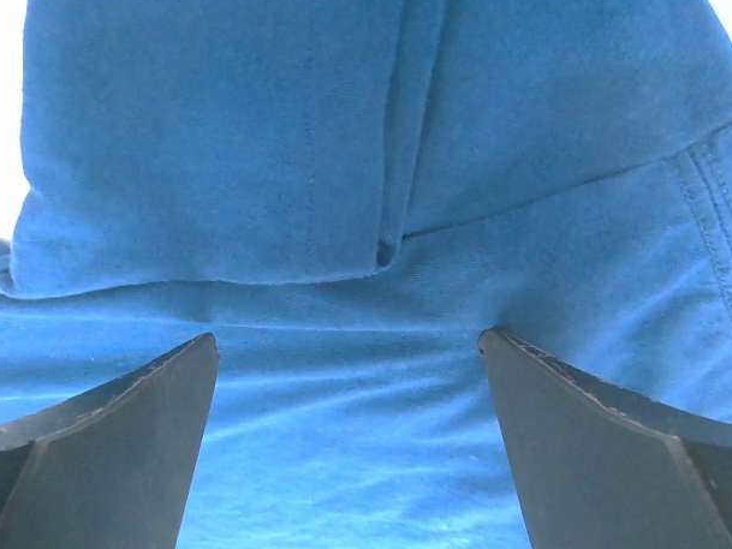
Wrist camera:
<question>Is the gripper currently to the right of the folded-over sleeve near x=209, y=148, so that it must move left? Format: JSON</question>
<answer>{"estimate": true}</answer>
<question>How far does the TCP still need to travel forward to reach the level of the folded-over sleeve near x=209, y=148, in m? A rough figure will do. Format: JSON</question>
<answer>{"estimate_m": 0.02}</answer>
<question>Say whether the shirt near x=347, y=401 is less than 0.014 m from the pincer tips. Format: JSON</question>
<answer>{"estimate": false}</answer>
